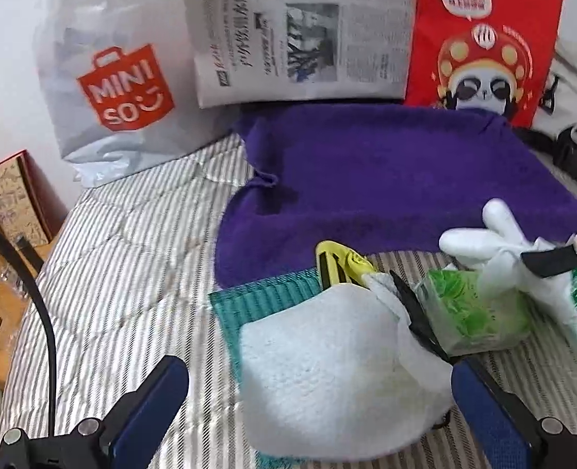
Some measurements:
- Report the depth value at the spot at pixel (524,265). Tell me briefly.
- Around 5.3 inches.
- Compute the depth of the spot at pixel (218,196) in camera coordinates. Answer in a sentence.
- The camera is 12.3 inches from the spot at pixel (218,196).
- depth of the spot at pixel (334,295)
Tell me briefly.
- Depth: 5.9 inches.
